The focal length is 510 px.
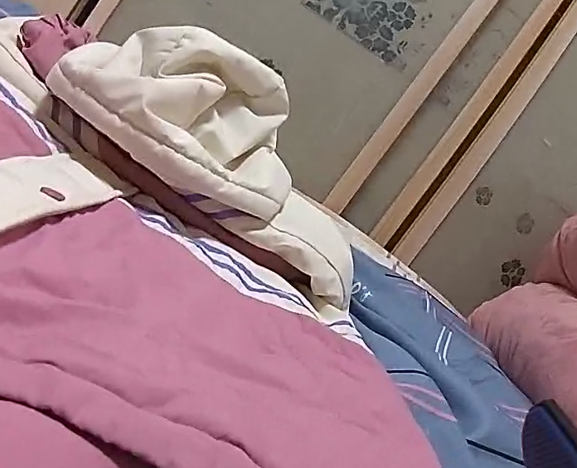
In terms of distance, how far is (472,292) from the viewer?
4.284ft

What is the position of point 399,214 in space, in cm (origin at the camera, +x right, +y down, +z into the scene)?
(28.3, -5.2, 129.1)

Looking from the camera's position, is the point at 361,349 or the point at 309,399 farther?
the point at 361,349

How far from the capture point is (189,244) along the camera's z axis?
1.149 ft

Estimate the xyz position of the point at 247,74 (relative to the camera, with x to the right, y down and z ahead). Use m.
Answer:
(-0.040, -0.155, 0.477)

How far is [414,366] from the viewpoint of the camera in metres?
0.41

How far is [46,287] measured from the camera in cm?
17.8

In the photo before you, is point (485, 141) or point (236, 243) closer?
point (236, 243)

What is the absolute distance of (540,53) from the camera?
1175 mm

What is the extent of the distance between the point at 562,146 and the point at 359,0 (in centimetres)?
65.8

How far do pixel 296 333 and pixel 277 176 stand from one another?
0.642 ft

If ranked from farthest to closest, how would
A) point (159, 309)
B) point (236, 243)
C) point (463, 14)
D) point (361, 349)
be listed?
point (463, 14), point (236, 243), point (361, 349), point (159, 309)

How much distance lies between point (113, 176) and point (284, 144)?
0.89 metres

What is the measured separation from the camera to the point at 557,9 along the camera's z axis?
116.8cm

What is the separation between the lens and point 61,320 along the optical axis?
16.2cm

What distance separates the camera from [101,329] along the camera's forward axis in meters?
0.17

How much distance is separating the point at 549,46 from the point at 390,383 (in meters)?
1.21

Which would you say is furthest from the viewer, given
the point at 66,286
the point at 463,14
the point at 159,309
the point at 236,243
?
the point at 463,14

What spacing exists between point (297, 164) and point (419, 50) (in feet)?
1.37

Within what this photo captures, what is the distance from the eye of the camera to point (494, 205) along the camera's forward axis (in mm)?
1258

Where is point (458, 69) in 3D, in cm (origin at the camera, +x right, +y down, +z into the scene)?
(43.1, -42.6, 121.3)

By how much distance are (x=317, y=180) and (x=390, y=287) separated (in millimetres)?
488

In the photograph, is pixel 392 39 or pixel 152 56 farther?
pixel 392 39
